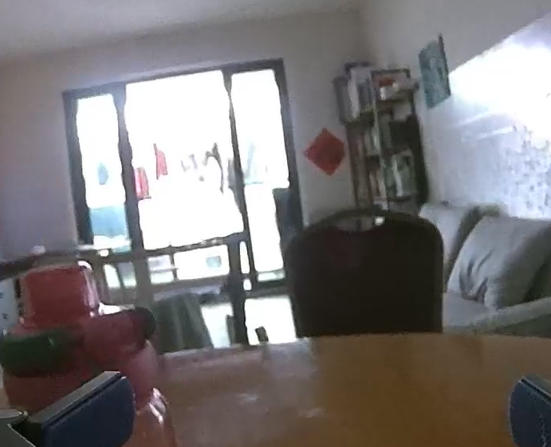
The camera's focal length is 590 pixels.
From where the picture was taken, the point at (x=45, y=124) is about five hundred sixty-eight centimetres away.
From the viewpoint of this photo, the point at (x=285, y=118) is five hundred sixty-three centimetres away.
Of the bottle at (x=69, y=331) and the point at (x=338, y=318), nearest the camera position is the bottle at (x=69, y=331).
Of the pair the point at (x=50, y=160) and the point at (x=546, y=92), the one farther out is the point at (x=50, y=160).
